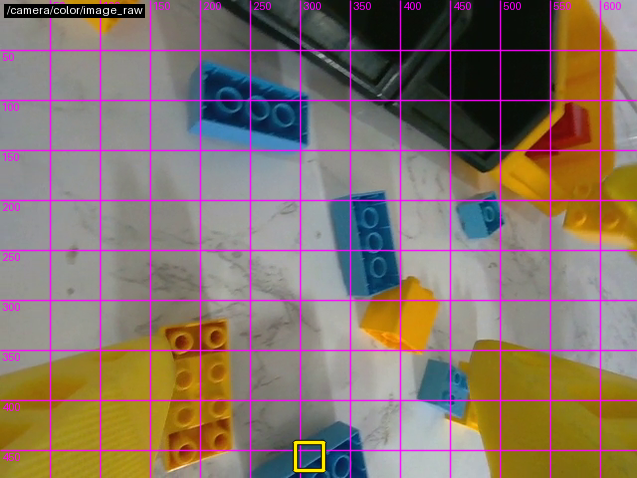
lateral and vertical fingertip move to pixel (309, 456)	left: 6 millimeters and down: 134 millimeters
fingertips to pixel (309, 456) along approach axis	56 millimeters
